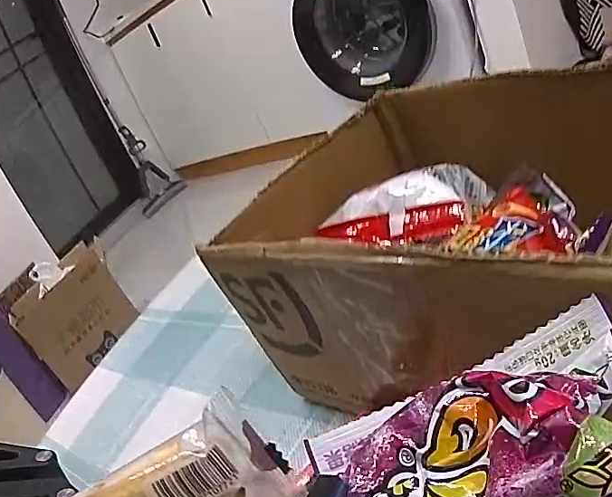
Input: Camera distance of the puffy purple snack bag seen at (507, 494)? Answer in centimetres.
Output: 7.9 cm
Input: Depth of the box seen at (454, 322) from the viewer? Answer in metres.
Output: 0.157 m
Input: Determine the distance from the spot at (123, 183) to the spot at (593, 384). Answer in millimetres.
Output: 2915 mm
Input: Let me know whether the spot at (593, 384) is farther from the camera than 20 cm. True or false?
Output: false
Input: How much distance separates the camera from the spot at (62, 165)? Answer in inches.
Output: 101.0 in
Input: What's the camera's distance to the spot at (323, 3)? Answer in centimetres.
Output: 165.1 cm
